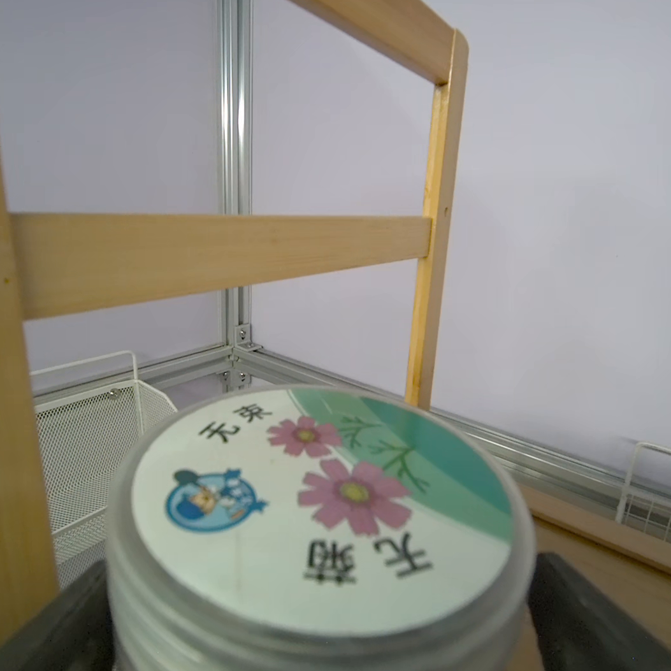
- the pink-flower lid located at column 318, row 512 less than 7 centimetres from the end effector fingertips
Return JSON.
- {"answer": true}
